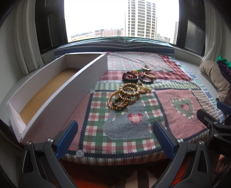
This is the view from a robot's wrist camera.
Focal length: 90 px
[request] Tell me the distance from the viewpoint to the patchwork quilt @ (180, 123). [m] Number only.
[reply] 0.226
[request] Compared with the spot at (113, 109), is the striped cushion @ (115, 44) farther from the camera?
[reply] Yes
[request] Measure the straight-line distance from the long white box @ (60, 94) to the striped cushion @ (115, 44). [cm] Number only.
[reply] 65.4
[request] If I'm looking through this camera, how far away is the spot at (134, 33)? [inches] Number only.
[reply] 29.1
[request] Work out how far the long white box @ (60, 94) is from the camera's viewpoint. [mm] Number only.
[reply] 205
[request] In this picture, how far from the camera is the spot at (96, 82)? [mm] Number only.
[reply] 386
